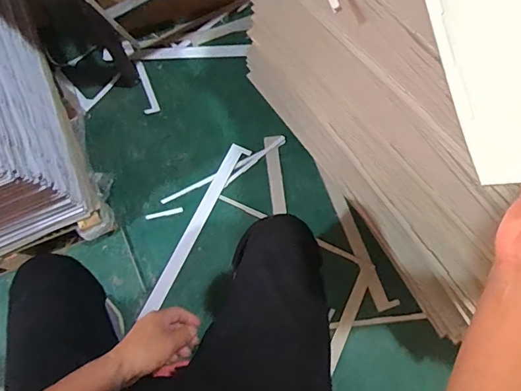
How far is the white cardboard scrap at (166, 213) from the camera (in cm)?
110.8
